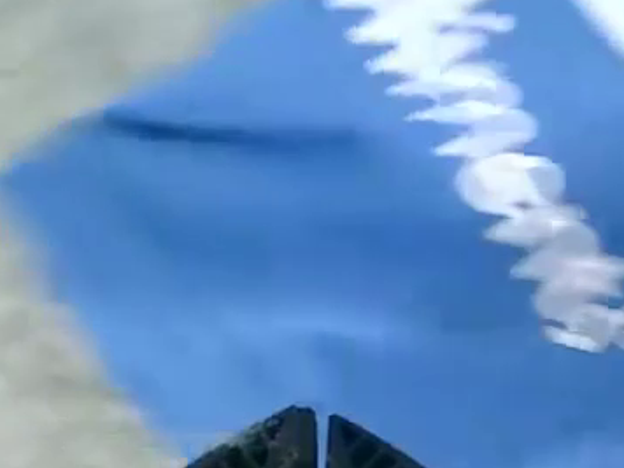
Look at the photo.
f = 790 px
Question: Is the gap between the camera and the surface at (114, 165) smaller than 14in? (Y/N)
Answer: Y.

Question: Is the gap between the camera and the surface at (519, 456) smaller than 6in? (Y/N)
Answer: N.

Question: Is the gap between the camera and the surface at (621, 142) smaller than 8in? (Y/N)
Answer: Y.

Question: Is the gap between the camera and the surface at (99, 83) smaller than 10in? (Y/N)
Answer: Y.

